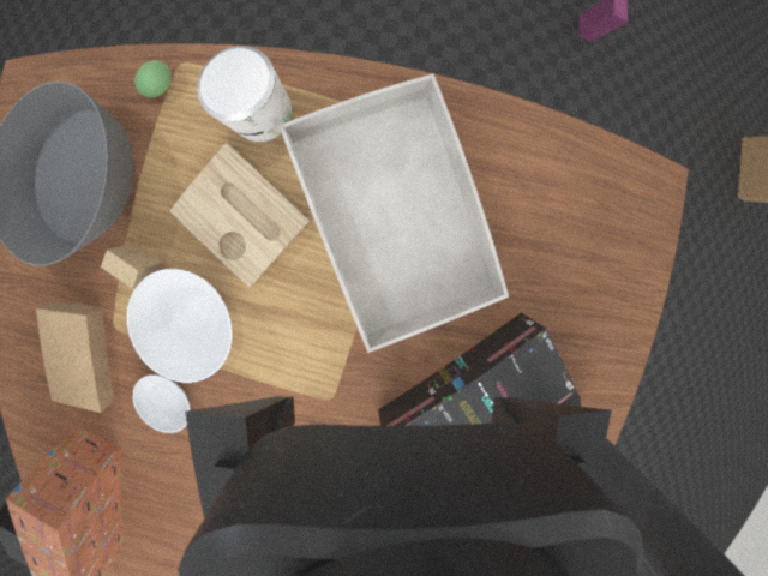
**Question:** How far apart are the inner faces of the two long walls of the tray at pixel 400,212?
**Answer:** roughly 15.4 centimetres

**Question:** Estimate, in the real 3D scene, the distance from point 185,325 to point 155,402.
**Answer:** roughly 12.5 centimetres

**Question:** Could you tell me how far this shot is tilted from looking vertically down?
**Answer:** roughly 13°

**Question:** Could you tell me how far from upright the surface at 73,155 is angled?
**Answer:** roughly 90°

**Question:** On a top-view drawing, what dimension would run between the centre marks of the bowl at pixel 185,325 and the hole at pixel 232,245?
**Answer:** roughly 10.0 centimetres

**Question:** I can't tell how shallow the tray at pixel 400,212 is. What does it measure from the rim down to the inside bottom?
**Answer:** roughly 4.4 centimetres

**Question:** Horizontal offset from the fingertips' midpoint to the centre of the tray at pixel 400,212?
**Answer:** roughly 8.9 centimetres

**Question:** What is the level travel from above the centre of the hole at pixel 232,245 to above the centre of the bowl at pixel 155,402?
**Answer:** roughly 22.5 centimetres

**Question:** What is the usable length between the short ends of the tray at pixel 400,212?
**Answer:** roughly 23.8 centimetres

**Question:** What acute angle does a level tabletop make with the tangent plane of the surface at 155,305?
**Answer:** roughly 54°

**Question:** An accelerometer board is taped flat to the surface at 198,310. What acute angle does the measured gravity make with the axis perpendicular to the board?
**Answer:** roughly 0°

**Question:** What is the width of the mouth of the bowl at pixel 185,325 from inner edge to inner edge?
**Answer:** roughly 12.3 centimetres

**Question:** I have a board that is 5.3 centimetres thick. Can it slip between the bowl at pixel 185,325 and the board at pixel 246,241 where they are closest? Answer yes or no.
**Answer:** no

